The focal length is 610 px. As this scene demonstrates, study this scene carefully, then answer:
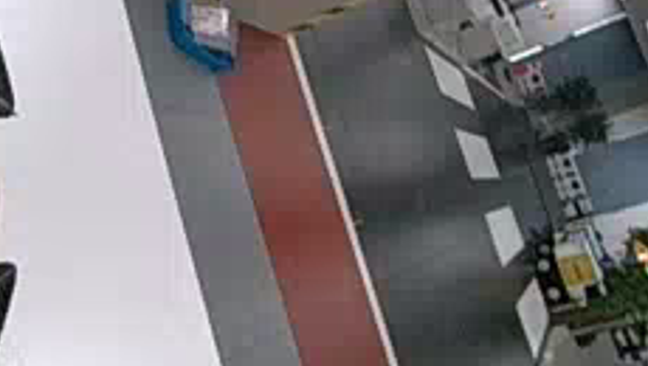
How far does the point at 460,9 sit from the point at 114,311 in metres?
7.070

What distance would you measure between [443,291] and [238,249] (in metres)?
2.468

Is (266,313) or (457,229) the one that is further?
(457,229)

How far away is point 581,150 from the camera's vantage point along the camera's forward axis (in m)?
13.894

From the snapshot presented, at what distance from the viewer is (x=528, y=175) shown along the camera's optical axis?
36.469 ft

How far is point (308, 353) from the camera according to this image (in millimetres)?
2316

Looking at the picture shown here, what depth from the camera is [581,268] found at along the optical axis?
26.733 feet

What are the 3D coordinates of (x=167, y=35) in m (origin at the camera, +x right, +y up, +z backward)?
(-0.560, 0.528, -2.127)

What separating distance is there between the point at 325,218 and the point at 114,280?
2.482 m

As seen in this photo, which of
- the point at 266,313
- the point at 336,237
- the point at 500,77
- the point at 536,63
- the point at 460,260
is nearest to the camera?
the point at 266,313

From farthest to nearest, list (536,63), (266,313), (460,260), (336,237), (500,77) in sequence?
(536,63), (500,77), (460,260), (336,237), (266,313)

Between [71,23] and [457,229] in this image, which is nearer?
[71,23]

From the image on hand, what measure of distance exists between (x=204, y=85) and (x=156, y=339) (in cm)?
190.9

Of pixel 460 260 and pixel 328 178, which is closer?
pixel 328 178

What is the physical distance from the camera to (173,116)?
6.543ft

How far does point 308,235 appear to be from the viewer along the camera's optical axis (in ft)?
8.723

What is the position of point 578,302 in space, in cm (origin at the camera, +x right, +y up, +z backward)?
(315.6, -151.5, -825.8)

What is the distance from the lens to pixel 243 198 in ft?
7.373

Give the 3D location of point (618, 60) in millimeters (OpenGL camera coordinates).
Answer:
(5848, 2475, -13372)

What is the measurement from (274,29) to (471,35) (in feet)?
18.958

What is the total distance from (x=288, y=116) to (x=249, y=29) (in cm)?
44.2

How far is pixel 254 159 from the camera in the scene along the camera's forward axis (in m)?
2.428

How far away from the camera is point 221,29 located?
2.217 m
